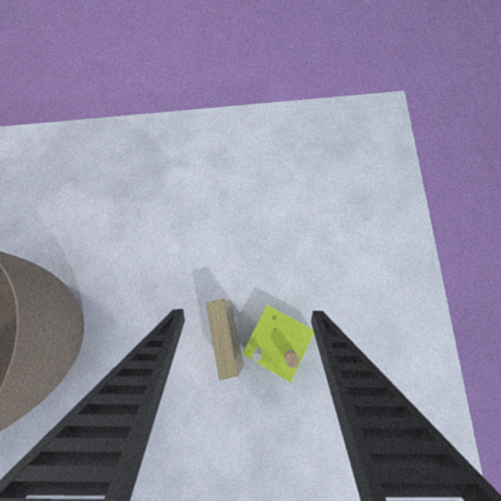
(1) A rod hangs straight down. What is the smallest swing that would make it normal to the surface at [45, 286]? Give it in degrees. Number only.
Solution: 85
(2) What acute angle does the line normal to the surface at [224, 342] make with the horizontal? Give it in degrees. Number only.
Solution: 90
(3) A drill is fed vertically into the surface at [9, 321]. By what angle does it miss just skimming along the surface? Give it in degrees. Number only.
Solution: 90
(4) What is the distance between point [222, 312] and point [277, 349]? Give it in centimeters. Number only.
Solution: 8.0
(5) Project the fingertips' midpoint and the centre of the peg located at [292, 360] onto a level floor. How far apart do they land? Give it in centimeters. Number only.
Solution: 5.7
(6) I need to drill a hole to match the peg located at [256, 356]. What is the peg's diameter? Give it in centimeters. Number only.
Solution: 0.8
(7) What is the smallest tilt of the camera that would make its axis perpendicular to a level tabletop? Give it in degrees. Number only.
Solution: 15
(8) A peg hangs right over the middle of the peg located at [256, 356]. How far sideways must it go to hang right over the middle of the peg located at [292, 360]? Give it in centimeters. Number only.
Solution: 3.8
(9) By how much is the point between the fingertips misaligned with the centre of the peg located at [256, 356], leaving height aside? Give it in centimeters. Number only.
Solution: 4.4
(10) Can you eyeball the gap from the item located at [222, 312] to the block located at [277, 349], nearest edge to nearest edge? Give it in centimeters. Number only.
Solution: 0.5
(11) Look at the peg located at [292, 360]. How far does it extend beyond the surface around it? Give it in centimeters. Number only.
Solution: 2.8
